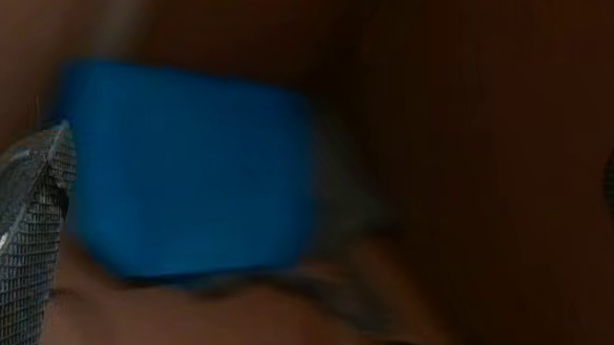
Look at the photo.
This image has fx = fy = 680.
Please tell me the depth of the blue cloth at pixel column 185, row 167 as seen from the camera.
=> about 28.6 inches
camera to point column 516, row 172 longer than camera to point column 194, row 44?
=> no
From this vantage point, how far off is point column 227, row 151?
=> about 29.8 inches
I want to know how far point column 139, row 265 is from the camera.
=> about 26.9 inches
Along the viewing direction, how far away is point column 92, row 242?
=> about 26.5 inches
